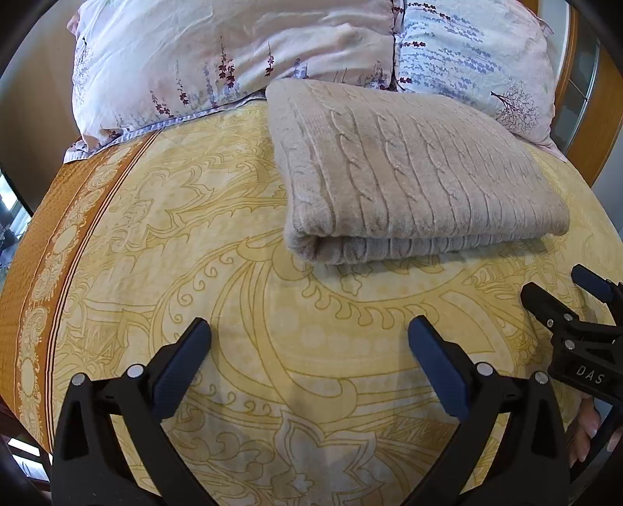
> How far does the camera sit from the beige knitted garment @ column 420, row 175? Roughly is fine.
Around 11 cm.
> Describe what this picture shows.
A folded beige cable-knit item lies on a yellow patterned bed cover in front of two floral pillows, with black gripper jaws in the foreground and part of a hand at the right edge.
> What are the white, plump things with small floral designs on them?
Pillows
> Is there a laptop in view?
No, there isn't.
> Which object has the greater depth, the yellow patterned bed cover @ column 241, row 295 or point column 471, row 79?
Point column 471, row 79 lies farther out.
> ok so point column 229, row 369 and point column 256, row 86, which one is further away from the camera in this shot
Probably point column 256, row 86.
